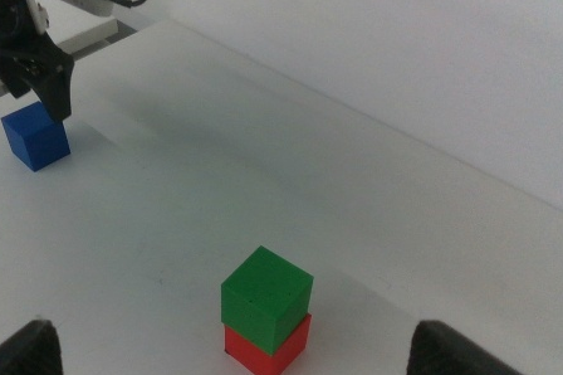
Operator: If you set aside whichever of the green cube @ [267, 290] and the blue cube @ [37, 136] is farther from the camera, is the green cube @ [267, 290] what remains?
Robot: Yes
Operator: Suppose the robot picks up the green cube @ [267, 290], then the blue cube @ [37, 136]. Which way does its hand move between the picks, left or right?
Robot: Left
Operator: If someone said the blue cube @ [37, 136] is to the right of the red cube @ [267, 365] in this photo, would they be right?
Robot: No
